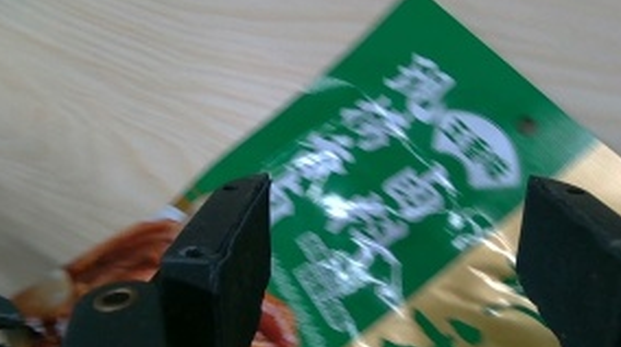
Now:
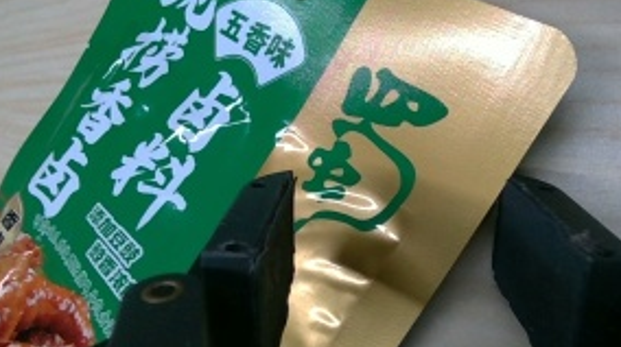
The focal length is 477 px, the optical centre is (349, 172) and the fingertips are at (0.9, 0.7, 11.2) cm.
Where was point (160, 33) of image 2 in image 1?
[382, 109]
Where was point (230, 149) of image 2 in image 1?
[441, 230]
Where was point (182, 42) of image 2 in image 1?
[404, 126]
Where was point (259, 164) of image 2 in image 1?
[465, 251]
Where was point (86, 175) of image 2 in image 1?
[300, 205]
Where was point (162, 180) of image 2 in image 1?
[376, 234]
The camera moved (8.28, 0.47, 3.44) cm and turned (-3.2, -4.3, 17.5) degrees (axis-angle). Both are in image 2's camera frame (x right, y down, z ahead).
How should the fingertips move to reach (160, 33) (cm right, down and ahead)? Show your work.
Same point in image 1: (382, 109)
Lens distortion: small
Without the rotation = (382, 109) rotated by (3.2, 4.3, -17.5) degrees = (393, 69)
Shift in x = 393 - 160 = 233 px
Pixels from centre = 393 - 349 = 44 px
Depth = (focal length × move right - pixels from centre × move ahead) / shift = (477 × 8.28 - 44 × 3.44) / 233 = (3949.56 - 151.36) / 233 = 3798.2 / 233 = 16.3 cm
Right of the camera = (x - centre x) × depth / focal length = (160 - 349) × 16.3 / 477 = -6.5 cm
Down from the camera = (y - centre y) × depth / focal length = (33 - 172) × 16.3 / 477 = -4.7 cm
Offset = (right, down, depth) - fingertips = (-6.5, -4.7, 16.3) - (0.9, 0.7, 11.2) = (-7.4, -5.4, 5.1) cm
If I closed now, would that point be between the fingertips? no
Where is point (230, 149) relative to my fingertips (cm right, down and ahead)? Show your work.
Same point in image 1: (441, 230)
Lens distortion: small
Without the rotation = (441, 230) rotated by (3.2, 4.3, -17.5) degrees = (487, 168)
Shift in x = 487 - 230 = 257 px
Pixels from centre = 487 - 349 = 138 px
Depth = (focal length × move right - pixels from centre × move ahead) / shift = (477 × 8.28 - 138 × 3.44) / 257 = (3949.56 - 474.72) / 257 = 3474.84 / 257 = 13.5 cm
Right of the camera = (x - centre x) × depth / focal length = (230 - 349) × 13.5 / 477 = -3.4 cm
Down from the camera = (y - centre y) × depth / focal length = (149 - 172) × 13.5 / 477 = -0.7 cm
Offset = (right, down, depth) - fingertips = (-3.4, -0.7, 13.5) - (0.9, 0.7, 11.2) = (-4.3, -1.4, 2.3) cm
If I closed now, would that point be between the fingertips? no
